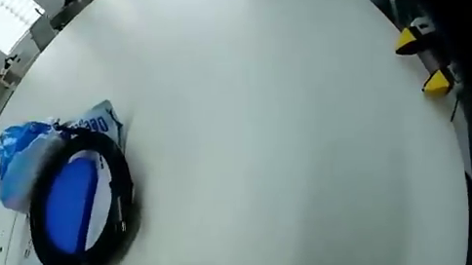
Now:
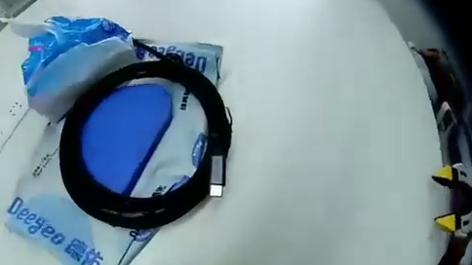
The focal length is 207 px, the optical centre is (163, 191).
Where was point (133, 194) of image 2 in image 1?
[86, 247]
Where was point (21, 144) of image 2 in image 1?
[18, 233]
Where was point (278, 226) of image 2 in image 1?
[220, 234]
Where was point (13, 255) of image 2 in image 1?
out of view
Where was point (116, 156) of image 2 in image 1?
[67, 223]
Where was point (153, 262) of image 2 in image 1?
out of view
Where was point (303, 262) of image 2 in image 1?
[268, 262]
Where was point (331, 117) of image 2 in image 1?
[255, 80]
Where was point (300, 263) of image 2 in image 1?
out of view
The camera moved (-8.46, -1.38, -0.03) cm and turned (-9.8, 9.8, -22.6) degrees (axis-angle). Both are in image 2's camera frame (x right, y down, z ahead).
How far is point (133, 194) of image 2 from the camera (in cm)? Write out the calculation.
Same point in image 1: (86, 247)
Lens distortion: too large to triangulate
Depth ≈ 16.0 cm
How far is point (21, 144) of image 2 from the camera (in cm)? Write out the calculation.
Same point in image 1: (18, 233)
Lens distortion: too large to triangulate
Depth ≈ 22.2 cm
